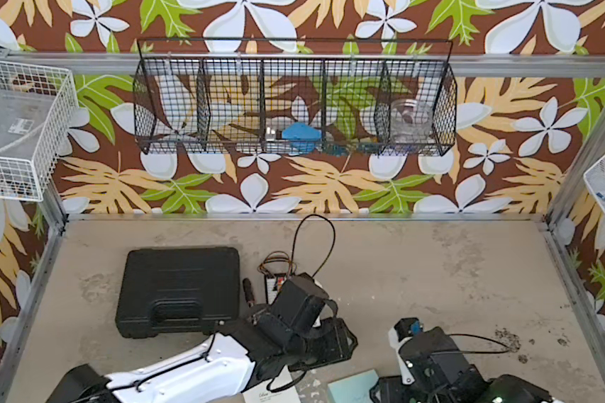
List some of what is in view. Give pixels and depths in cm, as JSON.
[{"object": "black wire basket", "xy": [214, 97], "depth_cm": 100.7}, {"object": "blue object in basket", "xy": [303, 137], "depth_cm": 96.5}, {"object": "black plastic tool case", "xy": [164, 289], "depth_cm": 103.5}]
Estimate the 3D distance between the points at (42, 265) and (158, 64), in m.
0.56
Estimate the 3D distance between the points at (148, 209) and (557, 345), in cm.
94.3
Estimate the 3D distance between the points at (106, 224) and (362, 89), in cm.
67.5
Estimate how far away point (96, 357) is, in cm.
100.1
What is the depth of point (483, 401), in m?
0.58
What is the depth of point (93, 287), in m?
1.11
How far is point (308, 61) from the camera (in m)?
0.93
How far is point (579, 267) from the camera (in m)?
1.19
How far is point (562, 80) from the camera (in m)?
1.00
